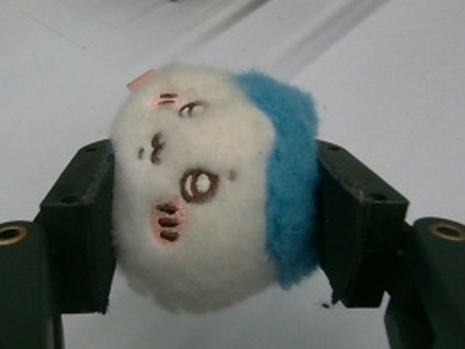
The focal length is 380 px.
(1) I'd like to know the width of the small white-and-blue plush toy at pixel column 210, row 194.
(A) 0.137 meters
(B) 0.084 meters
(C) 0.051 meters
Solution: C
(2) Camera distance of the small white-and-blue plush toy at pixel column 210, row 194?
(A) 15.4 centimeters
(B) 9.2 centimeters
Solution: B
